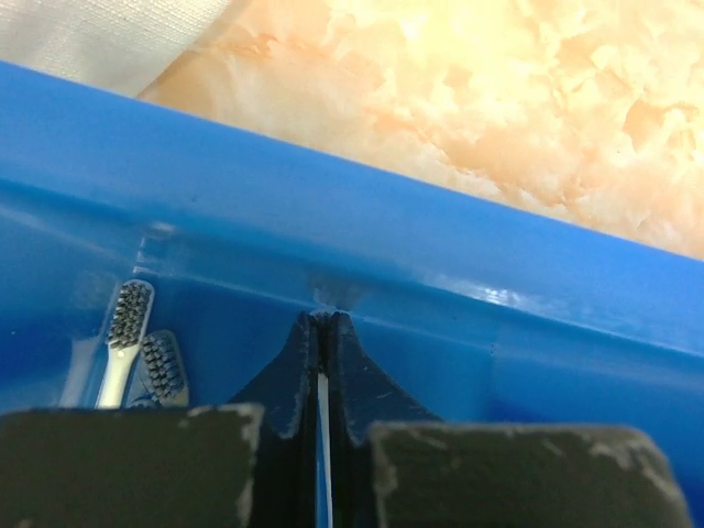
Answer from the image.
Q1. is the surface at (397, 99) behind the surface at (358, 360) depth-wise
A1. yes

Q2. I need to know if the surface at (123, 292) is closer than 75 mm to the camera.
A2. no

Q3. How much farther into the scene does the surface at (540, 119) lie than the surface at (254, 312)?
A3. 28 mm

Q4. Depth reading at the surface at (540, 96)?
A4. 184 mm

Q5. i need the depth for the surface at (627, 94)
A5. 192 mm

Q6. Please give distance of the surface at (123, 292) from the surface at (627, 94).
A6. 201 mm

